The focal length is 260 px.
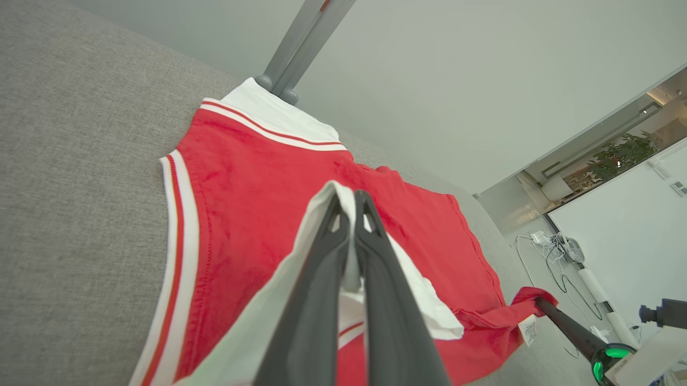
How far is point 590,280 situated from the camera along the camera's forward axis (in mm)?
2583

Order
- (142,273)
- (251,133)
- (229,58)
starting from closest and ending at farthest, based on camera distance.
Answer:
(142,273) < (251,133) < (229,58)

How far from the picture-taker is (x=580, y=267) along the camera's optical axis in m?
2.748

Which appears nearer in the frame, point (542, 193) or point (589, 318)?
point (589, 318)

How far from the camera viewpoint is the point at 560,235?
278.6cm

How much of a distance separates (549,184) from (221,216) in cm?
491.6

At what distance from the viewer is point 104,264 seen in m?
0.121

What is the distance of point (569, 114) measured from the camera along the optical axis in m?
0.851

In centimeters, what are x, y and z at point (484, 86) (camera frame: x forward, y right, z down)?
(70.6, 38.5, -27.1)

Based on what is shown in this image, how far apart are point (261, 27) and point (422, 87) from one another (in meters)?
0.403

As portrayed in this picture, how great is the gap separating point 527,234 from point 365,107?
7.757ft

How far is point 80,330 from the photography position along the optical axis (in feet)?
0.340

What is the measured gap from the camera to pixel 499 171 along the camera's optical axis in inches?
41.36

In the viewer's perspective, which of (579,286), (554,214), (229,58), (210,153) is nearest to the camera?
(210,153)

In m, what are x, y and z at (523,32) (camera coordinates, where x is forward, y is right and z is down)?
(0.602, 0.426, -0.362)

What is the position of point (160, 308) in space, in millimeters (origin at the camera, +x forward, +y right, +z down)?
(126, -89, 61)

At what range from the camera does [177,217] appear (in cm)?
15.5

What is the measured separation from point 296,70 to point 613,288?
364.5cm

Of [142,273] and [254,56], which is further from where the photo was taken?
[254,56]

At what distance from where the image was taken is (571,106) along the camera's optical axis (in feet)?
2.710

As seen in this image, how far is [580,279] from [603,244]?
54.2cm

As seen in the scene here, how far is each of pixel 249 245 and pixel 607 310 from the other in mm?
3736

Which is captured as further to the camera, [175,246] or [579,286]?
[579,286]
